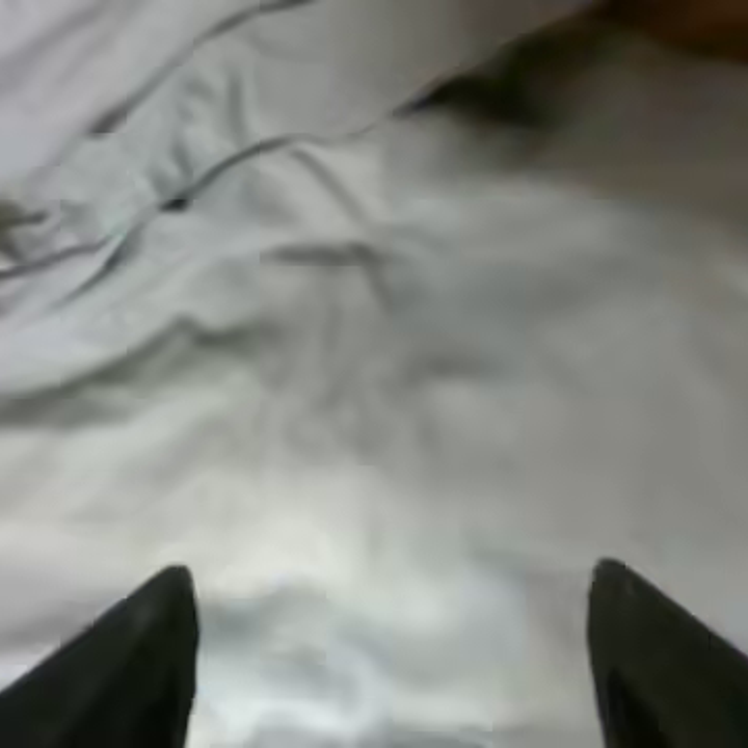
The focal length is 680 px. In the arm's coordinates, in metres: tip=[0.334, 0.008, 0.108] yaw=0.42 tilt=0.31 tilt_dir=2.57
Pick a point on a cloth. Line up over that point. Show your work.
Cloth: at (472, 360)
Where the gripper would land: (454, 420)
Gap right in the image ≈ 0.005 m
Gap up in the image ≈ 0.019 m
Image right, in the arm's axes = (cos(yaw), sin(yaw)) = (cos(0.42), sin(0.42)) = (0.913, 0.408)
Image up, in the arm's axes = (-sin(yaw), cos(yaw)) = (-0.408, 0.913)
Move = gap right · image right + gap up · image up = 0.005 · (0.913, 0.408) + 0.019 · (-0.408, 0.913) = (-0.003, 0.019) m
Target = tip + move = (0.334, 0.008) + (-0.003, 0.019) = (0.331, 0.027) m
Distance to move = √((-0.003)² + 0.019²) = 0.019 m
Lined up already (within 0.02 m)? 0.019 < 0.02, so yes
